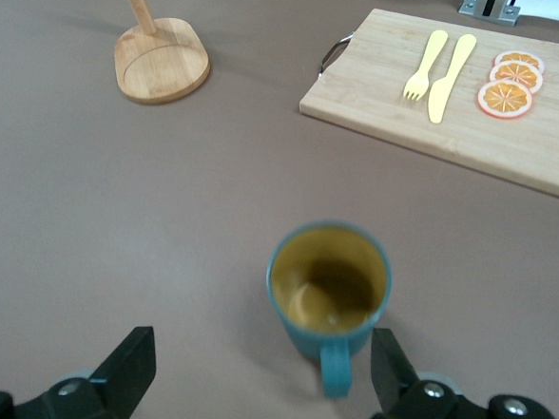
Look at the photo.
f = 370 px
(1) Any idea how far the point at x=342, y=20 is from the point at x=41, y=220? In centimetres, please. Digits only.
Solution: 51.2
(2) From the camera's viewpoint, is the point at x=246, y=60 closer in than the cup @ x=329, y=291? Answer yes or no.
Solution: no
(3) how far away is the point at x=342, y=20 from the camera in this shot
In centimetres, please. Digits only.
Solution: 58.1
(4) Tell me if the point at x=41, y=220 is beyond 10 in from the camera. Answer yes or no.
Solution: yes
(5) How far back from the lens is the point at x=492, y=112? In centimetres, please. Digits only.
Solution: 40.8
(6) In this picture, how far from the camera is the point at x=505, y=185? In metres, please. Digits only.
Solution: 0.376
